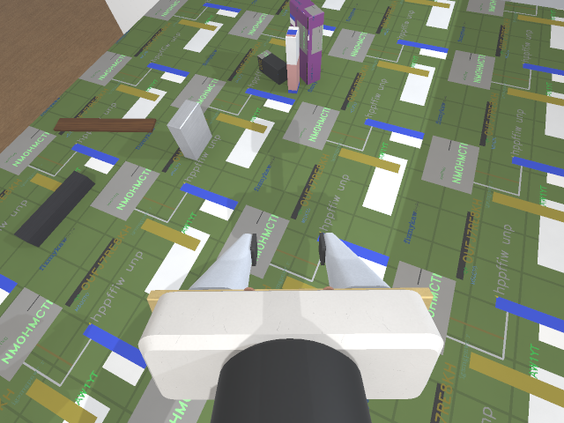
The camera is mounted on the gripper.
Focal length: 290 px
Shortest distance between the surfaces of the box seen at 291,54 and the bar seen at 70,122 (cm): 21.3 cm
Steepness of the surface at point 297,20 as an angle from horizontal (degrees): 90 deg
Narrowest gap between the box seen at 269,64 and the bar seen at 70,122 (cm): 19.0 cm
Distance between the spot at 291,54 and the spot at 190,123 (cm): 17.2 cm
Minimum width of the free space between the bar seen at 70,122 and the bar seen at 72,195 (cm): 8.6 cm
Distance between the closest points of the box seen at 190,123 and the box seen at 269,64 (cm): 14.4 cm
